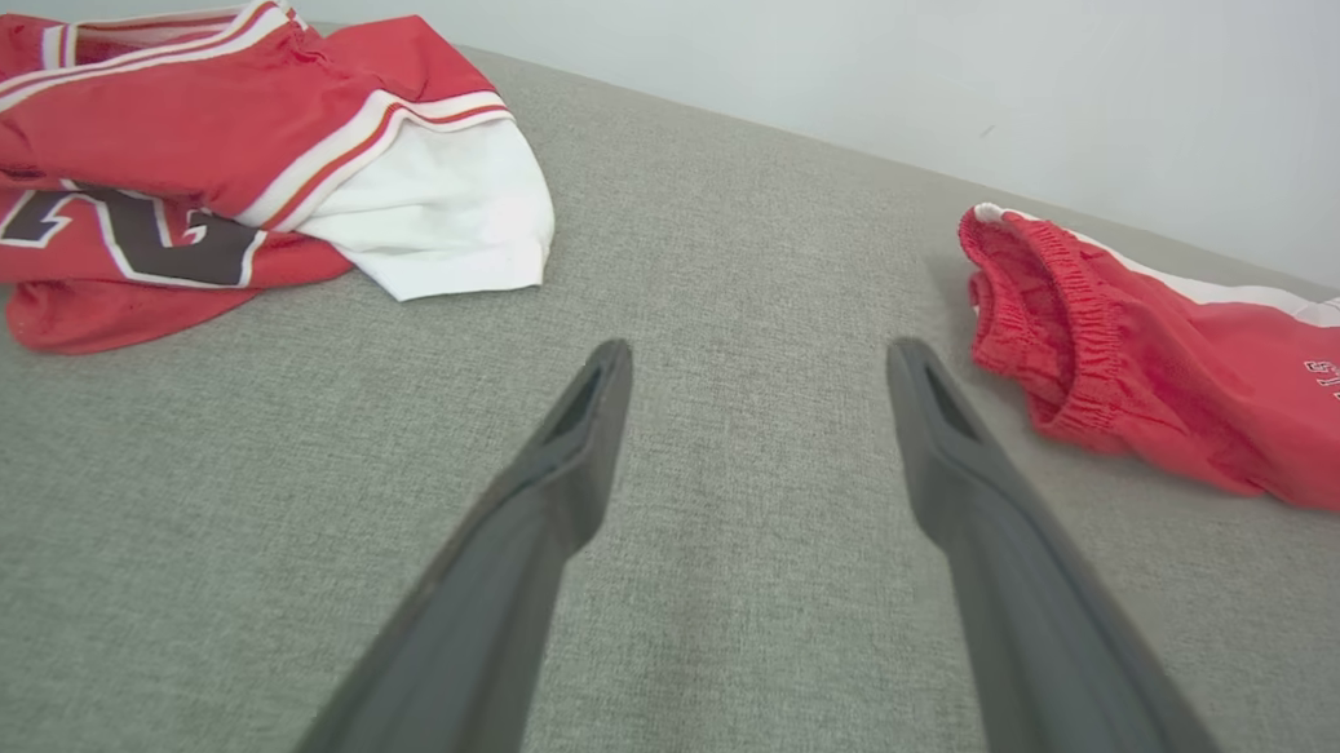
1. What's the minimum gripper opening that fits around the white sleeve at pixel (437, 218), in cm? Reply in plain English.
Approximately 9.6 centimeters.
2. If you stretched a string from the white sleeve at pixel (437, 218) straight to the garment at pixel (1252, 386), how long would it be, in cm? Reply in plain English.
About 35.2 centimeters.
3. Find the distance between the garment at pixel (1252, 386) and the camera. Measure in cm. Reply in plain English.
Maybe 26.7 centimeters.
